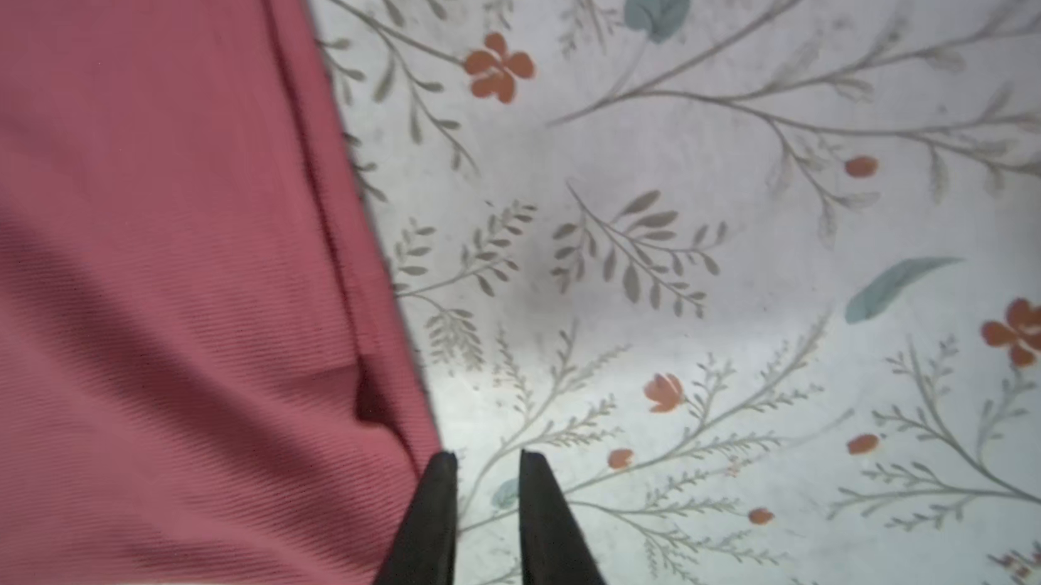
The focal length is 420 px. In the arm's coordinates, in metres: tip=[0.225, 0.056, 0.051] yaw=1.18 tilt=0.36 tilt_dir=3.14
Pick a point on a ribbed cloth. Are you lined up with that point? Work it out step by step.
Ribbed cloth: at (160, 412)
Where the gripper would land: (503, 384)
Gap right in the picture: about -0.113 m
Gap up in the picture: about -0.010 m
Picture right, in the arm's axes = (cos(yaw), sin(yaw)) = (cos(1.18), sin(1.18)) = (0.381, 0.925)
Picture up, in the arm's axes = (-sin(yaw), cos(yaw)) = (-0.925, 0.381)
Move = gap right * picture right + gap up * picture up = -0.113 * (0.381, 0.925) + (-0.010) * (-0.925, 0.381) = (-0.034, -0.108) m
Goal = tip + move = (0.225, 0.056) + (-0.034, -0.108) = (0.191, -0.052) m
Distance to move = sqrt((-0.034)^2 + (-0.108)^2) = 0.113 m
Lined up (within 0.02 m)? 0.113 >= 0.02, so no
